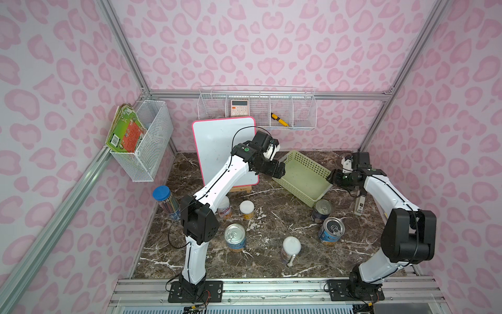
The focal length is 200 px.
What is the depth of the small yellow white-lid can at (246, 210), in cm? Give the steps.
Physical size ≈ 9.1 cm
Edges: (246, 200), (246, 219)
Size in the image = 219 - 200 = 19 px
Depth = focal length × physical size / size in the image = 200 × 9.1 / 19 = 95.8 cm
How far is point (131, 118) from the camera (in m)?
0.764
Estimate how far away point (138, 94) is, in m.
0.915
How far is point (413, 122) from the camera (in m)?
0.873
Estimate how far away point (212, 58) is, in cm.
86.6
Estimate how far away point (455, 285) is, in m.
0.694
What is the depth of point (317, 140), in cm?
122.6
